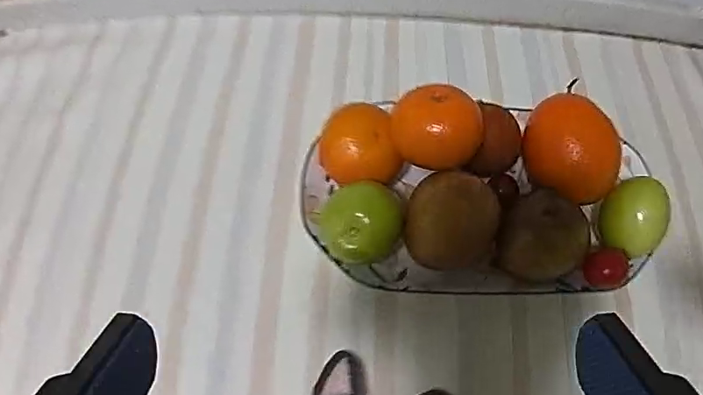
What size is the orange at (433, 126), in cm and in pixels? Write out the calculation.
True size ~ 6.0 cm
Endpoints: (392, 126), (483, 126)
Apparent size = 483 - 392 = 91 px
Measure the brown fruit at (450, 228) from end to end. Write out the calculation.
True size ~ 6.3 cm
Endpoints: (444, 270), (460, 171)
Apparent size = sqrt((460 - 444)**2 + (270 - 171)**2) = 100 px
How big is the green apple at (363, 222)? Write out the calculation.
True size ~ 5.3 cm
Endpoints: (319, 234), (401, 212)
Apparent size = sqrt((401 - 319)**2 + (234 - 212)**2) = 85 px
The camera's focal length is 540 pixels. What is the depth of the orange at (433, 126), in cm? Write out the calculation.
Distance = focal length * true size / apparent size = 540 * 6.0 / 91 = 35.6 cm
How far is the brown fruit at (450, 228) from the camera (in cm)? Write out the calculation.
Distance = focal length * true size / apparent size = 540 * 6.3 / 100 = 34.0 cm
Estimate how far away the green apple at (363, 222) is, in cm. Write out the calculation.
Distance = focal length * true size / apparent size = 540 * 5.3 / 85 = 33.7 cm
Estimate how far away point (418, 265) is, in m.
0.364
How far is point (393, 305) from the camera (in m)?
0.360
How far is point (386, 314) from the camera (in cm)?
35.7
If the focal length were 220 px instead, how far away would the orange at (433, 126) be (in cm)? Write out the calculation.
Distance = focal length * true size / apparent size = 220 * 6.0 / 91 = 14.5 cm
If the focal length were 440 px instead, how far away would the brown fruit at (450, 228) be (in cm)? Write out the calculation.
Distance = focal length * true size / apparent size = 440 * 6.3 / 100 = 27.7 cm
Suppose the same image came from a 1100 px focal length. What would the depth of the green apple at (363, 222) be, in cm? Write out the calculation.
Distance = focal length * true size / apparent size = 1100 * 5.3 / 85 = 68.6 cm
